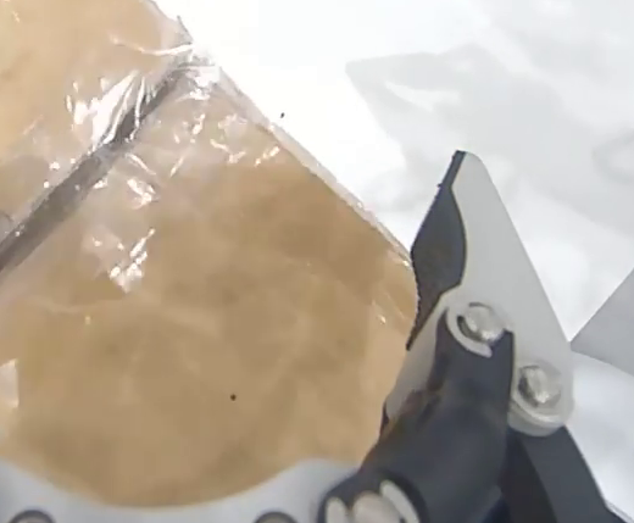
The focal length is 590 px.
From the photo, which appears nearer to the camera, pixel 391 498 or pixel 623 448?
pixel 391 498

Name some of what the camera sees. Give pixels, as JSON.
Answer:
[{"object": "tape", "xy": [84, 176]}]

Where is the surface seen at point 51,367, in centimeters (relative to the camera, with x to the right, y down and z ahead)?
(-6.9, 3.0, 15.2)

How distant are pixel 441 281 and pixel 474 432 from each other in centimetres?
3.0

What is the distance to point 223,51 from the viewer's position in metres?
0.329

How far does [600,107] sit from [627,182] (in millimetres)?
45

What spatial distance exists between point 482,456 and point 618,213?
1.083 feet

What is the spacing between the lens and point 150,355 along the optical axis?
0.520ft

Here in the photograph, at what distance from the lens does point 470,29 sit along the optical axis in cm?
36.3

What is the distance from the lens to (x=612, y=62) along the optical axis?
380mm

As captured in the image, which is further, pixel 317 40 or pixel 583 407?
pixel 583 407

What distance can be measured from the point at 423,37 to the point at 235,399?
27.1cm

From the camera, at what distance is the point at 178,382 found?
160mm

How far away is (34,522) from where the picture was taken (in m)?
0.063

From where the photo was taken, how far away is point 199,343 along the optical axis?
162 mm

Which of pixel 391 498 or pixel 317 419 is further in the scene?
pixel 317 419

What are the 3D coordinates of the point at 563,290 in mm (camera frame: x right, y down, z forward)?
(131, 13, 365)

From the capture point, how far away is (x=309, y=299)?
16.9cm
